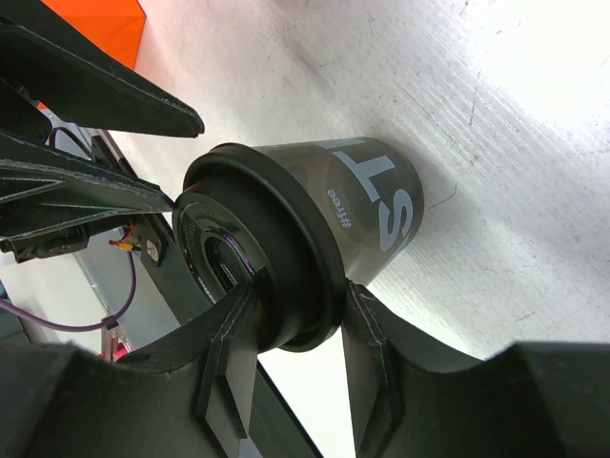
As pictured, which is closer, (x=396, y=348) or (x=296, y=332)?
(x=396, y=348)

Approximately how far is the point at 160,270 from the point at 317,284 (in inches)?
17.49

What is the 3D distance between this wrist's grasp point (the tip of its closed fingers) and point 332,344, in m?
0.169

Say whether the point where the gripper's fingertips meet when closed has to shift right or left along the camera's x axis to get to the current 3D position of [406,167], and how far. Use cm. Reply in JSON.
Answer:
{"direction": "right", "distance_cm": 5.5}

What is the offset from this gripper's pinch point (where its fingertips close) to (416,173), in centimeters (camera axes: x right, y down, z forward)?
(6.2, -4.7, 4.5)

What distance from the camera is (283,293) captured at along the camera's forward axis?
0.403ft

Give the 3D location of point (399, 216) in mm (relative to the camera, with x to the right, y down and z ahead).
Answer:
(44, -5, 172)

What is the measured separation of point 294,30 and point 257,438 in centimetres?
47.4

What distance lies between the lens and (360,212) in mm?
147

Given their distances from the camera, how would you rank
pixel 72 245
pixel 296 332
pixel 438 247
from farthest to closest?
pixel 72 245, pixel 438 247, pixel 296 332

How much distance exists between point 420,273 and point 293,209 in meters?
0.122

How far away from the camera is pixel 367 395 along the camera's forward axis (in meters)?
0.091

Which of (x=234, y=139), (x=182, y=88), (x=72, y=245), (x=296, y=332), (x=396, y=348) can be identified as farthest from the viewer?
(x=72, y=245)

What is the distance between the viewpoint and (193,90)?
12.38 inches

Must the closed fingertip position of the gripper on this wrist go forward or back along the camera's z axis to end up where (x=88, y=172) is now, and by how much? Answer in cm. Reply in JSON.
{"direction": "back", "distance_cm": 2.3}

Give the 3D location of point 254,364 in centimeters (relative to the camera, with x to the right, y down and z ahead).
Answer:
(-1.6, 4.5, 12.5)

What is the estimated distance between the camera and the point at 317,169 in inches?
5.64

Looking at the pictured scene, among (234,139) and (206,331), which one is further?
(234,139)

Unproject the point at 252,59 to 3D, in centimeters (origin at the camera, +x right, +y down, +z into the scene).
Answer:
(-3.4, -11.4, 25.3)

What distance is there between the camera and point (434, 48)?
16.7 cm

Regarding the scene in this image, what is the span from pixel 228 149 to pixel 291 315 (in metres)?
0.063

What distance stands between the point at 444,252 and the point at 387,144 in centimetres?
6.5

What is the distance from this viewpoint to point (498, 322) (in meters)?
0.191

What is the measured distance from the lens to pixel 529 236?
16.6 cm

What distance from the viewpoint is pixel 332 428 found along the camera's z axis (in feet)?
1.126

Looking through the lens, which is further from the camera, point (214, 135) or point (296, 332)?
point (214, 135)

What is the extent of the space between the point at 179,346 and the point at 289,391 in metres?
0.330
